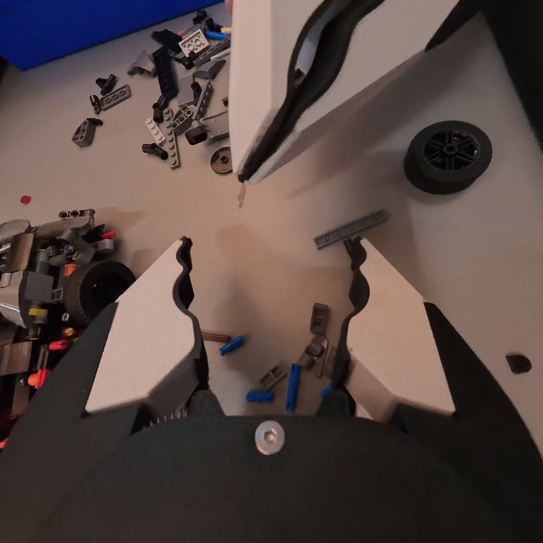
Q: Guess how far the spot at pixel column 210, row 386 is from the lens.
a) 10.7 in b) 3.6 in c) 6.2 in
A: c
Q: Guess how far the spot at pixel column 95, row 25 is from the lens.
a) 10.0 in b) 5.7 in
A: a
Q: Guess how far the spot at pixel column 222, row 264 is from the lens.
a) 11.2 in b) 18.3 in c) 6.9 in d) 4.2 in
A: c
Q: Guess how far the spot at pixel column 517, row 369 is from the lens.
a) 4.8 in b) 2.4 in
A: a
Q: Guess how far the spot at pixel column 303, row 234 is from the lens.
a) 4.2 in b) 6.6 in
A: b
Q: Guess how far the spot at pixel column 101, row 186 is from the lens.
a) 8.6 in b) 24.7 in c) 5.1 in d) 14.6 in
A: a
